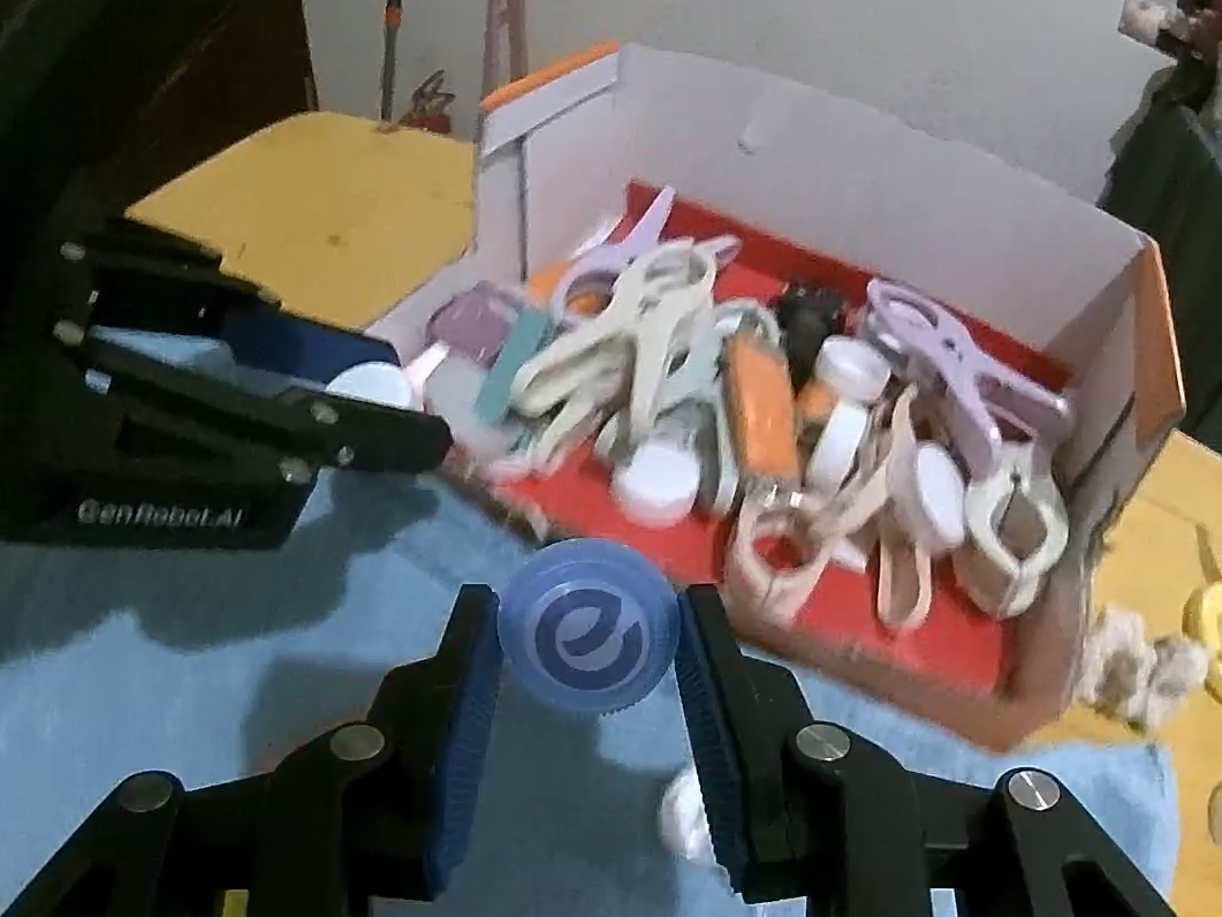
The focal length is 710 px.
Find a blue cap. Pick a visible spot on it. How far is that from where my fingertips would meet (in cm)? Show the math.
Where the fingertips would meet: at (590, 621), depth ≈ 12.9 cm
Blue cap: at (589, 638), depth ≈ 11.6 cm
Forward = object depth - fingertip depth = 11.6 - 12.9 = -1.3 cm
Right of the fingertips ≈ 0.0 cm
Down from the fingertips ≈ -0.1 cm
Total distance = √(forward² + right² + down²) = √((-1.3)² + 0.0² + (-0.1)²) = 1.3 cm
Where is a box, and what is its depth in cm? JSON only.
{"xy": [992, 233], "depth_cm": 27.8}
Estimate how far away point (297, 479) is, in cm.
12.8
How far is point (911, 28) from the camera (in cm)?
93.4
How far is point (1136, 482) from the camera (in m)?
0.176
